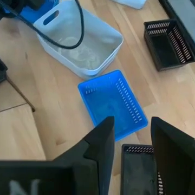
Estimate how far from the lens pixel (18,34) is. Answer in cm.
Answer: 50.3 centimetres.
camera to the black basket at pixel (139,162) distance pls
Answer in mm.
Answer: 406 millimetres.
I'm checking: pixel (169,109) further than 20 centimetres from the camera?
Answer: Yes.
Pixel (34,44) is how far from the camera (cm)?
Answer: 49.5 centimetres.
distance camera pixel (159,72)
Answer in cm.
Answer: 51.1 centimetres.
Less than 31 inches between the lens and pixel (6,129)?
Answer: Yes.
